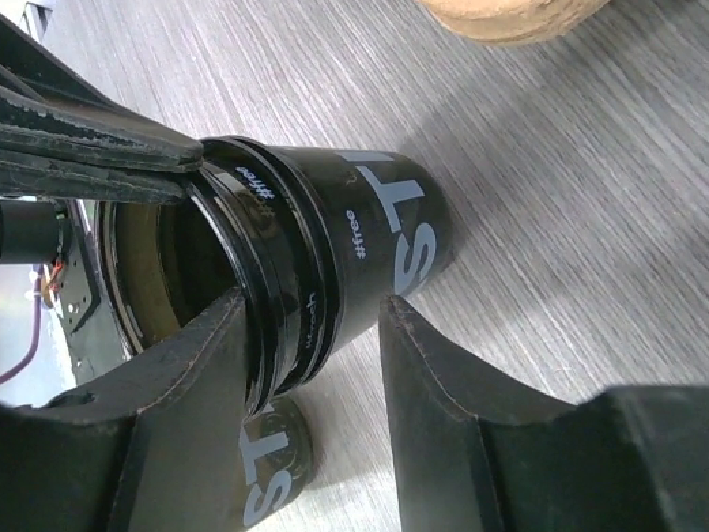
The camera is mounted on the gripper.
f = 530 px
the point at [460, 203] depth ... 0.234 m.
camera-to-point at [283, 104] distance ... 0.308 m.
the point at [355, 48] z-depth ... 0.271 m.
